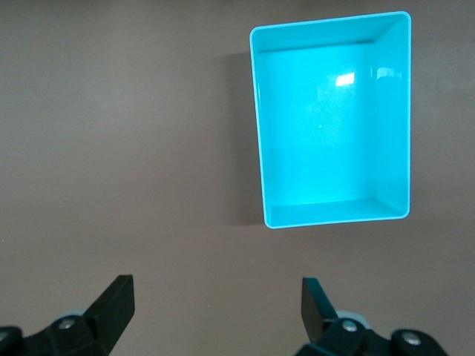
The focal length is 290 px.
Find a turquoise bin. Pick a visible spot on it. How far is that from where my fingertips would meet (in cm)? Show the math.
Where the fingertips would meet: at (220, 283), depth ≈ 16.4 cm
Turquoise bin: at (332, 78), depth ≈ 53.4 cm
Ahead = object depth - fingertip depth = 53.4 - 16.4 = 37.0 cm
Right of the fingertips ≈ 18.4 cm
Down from the fingertips ≈ -24.9 cm
Distance = sqrt(ahead^2 + right^2 + down^2) = sqrt(37.0^2 + 18.4^2 + (-24.9)^2) = 48.2 cm
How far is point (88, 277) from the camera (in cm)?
62.1
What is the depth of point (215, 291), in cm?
61.8
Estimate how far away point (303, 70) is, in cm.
53.3
